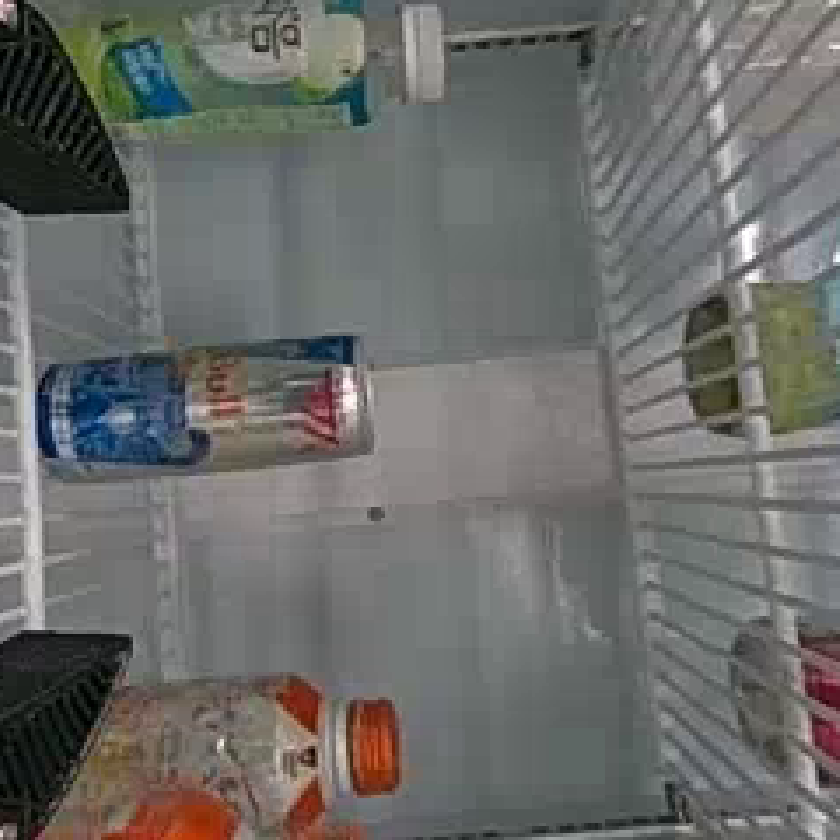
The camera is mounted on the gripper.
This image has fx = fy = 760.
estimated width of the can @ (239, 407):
5.0 cm
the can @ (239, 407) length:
13.1 cm
